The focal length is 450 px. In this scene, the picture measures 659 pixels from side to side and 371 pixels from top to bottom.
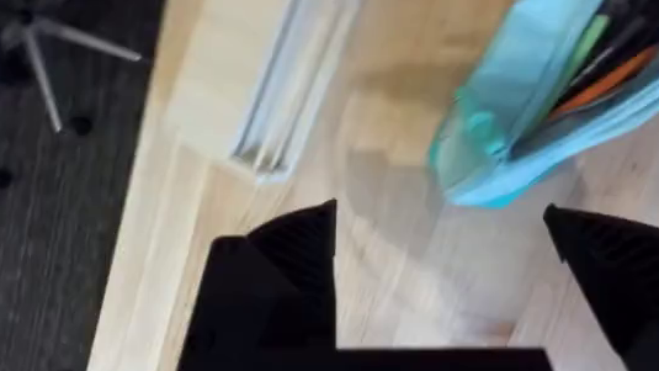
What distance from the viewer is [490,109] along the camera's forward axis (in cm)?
30.0

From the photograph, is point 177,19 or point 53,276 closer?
point 177,19

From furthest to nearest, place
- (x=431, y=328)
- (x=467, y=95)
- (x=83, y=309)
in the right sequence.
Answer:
(x=83, y=309)
(x=431, y=328)
(x=467, y=95)

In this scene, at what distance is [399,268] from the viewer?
0.41m

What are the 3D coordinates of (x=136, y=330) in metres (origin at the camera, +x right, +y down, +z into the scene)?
(-0.216, 0.163, 0.503)

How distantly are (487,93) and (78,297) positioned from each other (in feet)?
5.57

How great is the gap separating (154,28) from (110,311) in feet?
3.75

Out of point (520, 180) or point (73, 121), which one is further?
point (73, 121)

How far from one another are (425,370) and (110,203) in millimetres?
1629

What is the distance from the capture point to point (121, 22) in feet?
4.75

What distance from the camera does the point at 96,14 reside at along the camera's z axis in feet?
4.83

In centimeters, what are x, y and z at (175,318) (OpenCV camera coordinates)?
(-16.6, 14.4, 48.7)

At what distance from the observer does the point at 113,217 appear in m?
1.53

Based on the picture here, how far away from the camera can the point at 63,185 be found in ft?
5.22

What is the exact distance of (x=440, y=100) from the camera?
38.5 centimetres

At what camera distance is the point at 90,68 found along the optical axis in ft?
4.95
